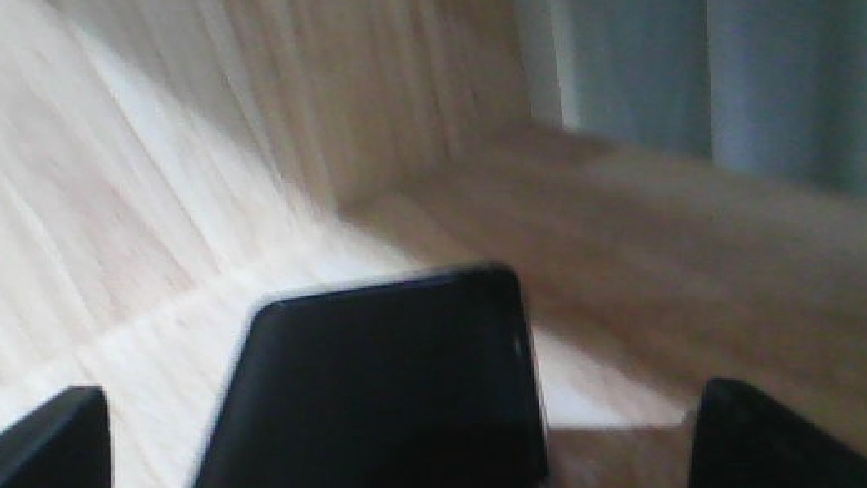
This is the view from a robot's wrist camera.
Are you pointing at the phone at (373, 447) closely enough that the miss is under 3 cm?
Yes
